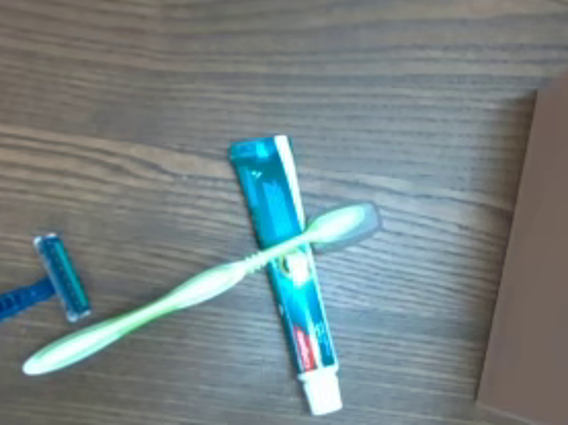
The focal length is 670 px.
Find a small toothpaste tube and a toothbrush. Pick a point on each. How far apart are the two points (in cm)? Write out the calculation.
Small toothpaste tube: pixel (259, 155), depth: about 35.0 cm
Toothbrush: pixel (351, 222), depth: about 34.2 cm
Gap across the image: about 6.0 cm
Depth gap = 35.0 - 34.2 = 0.8 cm
Straight-line distance = sqrt(gap across the image^2 + depth gap^2) = sqrt(6.0^2 + 0.8^2) = 6.1 cm
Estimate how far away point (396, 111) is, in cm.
37.0
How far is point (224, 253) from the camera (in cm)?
34.9
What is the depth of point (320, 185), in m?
0.360
